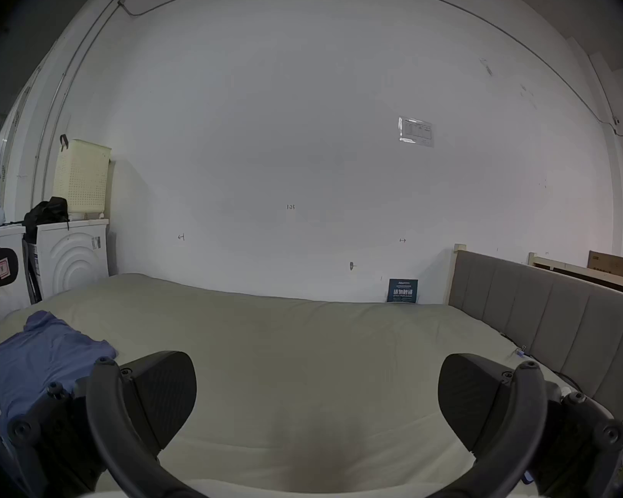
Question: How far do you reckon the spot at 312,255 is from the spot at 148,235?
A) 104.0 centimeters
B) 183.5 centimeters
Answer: A) 104.0 centimeters

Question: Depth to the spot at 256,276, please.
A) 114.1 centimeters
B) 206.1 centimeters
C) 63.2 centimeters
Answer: A) 114.1 centimeters

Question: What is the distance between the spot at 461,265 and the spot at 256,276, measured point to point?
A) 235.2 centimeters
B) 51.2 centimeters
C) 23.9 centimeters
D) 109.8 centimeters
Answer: D) 109.8 centimeters

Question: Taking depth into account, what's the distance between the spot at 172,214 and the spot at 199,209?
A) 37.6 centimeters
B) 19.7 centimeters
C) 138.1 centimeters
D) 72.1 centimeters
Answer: B) 19.7 centimeters

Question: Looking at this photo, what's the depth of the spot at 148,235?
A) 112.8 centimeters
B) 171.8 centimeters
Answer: A) 112.8 centimeters

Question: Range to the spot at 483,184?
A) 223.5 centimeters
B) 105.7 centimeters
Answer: B) 105.7 centimeters

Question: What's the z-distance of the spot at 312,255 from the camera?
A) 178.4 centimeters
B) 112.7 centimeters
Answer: B) 112.7 centimeters

